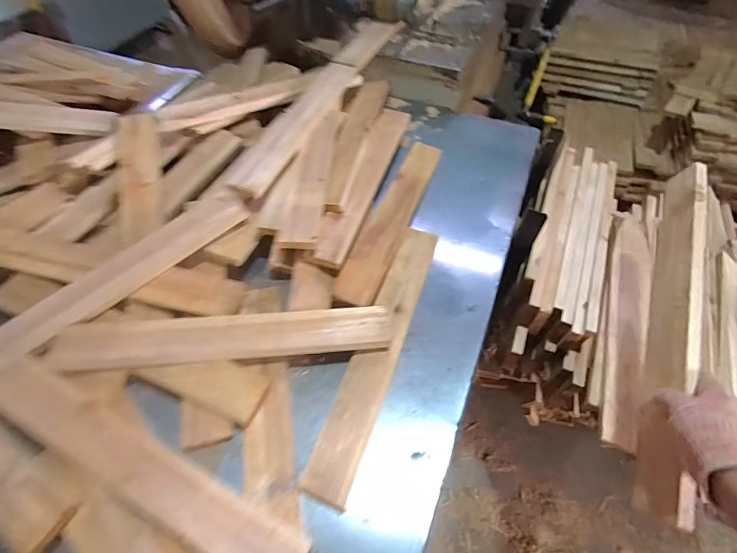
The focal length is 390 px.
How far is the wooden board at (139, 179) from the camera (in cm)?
78.4
